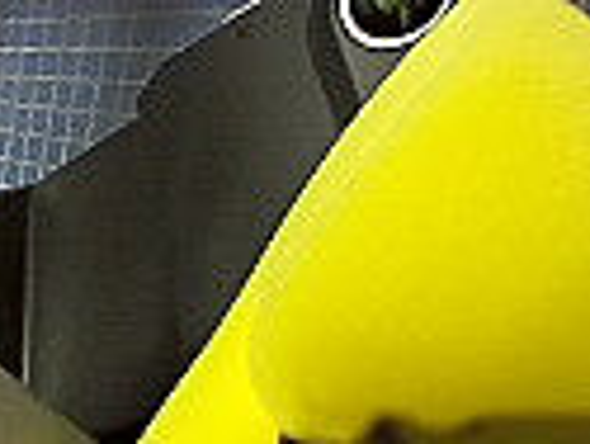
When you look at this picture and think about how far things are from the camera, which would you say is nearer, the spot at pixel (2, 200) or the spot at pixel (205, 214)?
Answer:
spot at pixel (205, 214)
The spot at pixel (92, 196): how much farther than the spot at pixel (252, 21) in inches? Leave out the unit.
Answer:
3.9
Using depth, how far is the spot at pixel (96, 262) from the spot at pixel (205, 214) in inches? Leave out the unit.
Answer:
5.5
